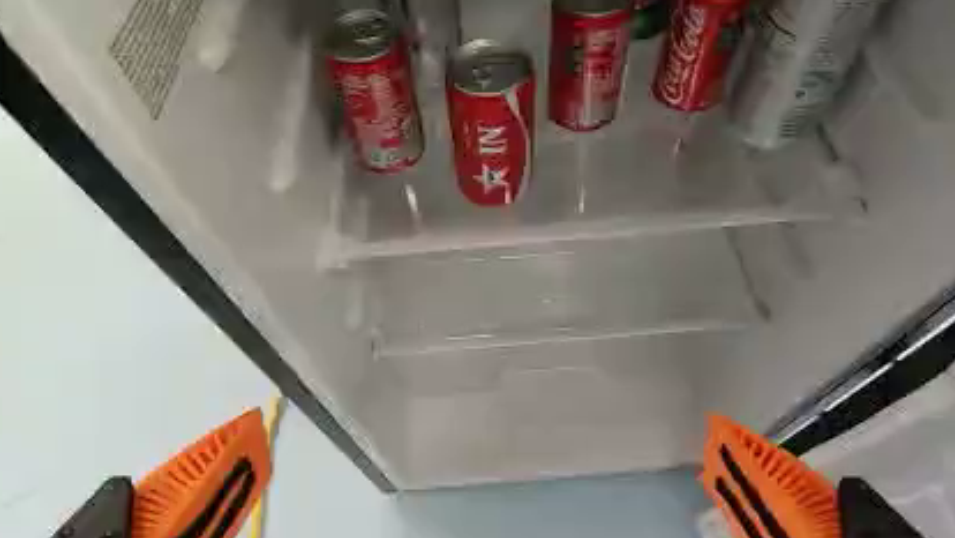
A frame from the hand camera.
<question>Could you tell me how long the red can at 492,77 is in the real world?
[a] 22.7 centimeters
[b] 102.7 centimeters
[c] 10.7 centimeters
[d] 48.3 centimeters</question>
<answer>c</answer>
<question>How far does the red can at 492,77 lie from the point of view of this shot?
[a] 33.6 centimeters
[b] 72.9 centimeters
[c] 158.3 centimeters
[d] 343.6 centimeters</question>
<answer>a</answer>
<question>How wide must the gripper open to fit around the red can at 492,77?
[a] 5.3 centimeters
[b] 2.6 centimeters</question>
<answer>a</answer>
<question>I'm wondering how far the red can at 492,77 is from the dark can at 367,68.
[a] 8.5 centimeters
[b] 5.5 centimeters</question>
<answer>a</answer>
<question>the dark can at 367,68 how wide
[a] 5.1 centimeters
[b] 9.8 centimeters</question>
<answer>a</answer>
